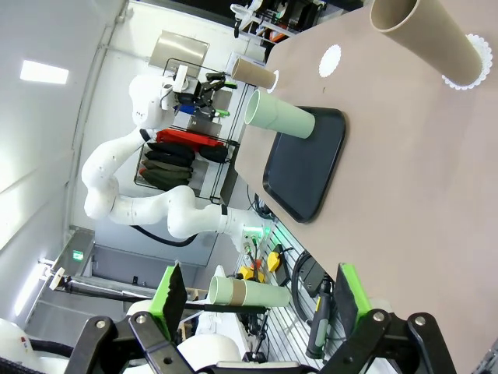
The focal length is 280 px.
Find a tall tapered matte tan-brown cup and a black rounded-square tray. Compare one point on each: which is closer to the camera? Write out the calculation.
Tall tapered matte tan-brown cup: at (246, 72), depth ≈ 96.5 cm
Black rounded-square tray: at (301, 164), depth ≈ 69.2 cm
Comparison: 69.2 < 96.5
Closer: black rounded-square tray
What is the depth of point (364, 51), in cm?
52.2
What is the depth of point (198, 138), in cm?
412.7
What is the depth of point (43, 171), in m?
2.86
